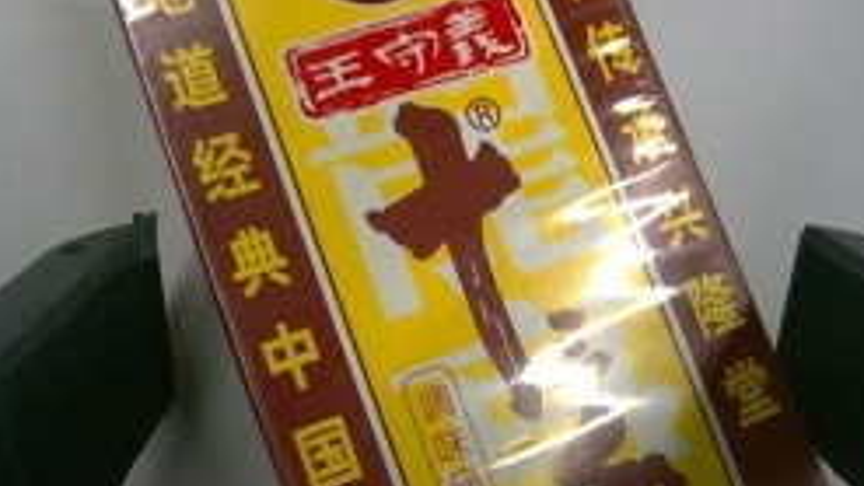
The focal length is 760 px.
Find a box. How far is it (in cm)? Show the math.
Location: (547, 466)
Edges: (226, 313), (686, 146)
Size in pixels = √((686 - 226)² + (313 - 146)²) = 489 px
Actual size ≈ 5.7 cm
Depth = focal length × actual size / size in pixels = 760 × 5.7 / 489 = 8.9 cm
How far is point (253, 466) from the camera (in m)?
0.10
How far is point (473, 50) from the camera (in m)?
0.09
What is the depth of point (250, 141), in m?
0.08
